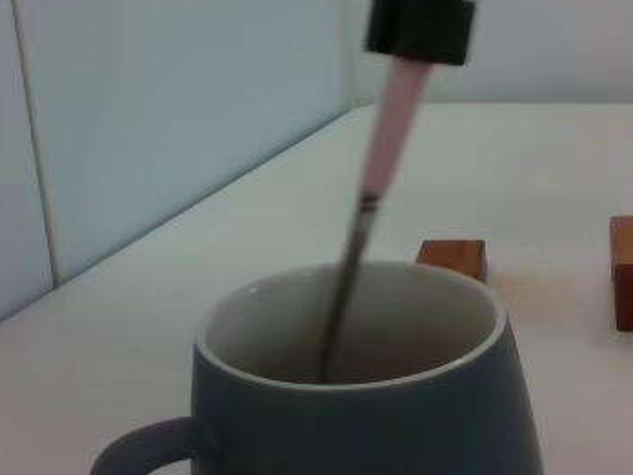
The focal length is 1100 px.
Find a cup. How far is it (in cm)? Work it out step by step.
Pixel: (351, 446)
Opposite edges: (148, 426), (533, 426)
Size in pixels = 533 - 148 = 385 px
Actual size ≈ 9.4 cm
Depth = focal length × actual size / size in pixels = 1100 × 9.4 / 385 = 26.9 cm
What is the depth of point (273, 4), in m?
0.761
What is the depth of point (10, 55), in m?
0.533
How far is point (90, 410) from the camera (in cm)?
44.0
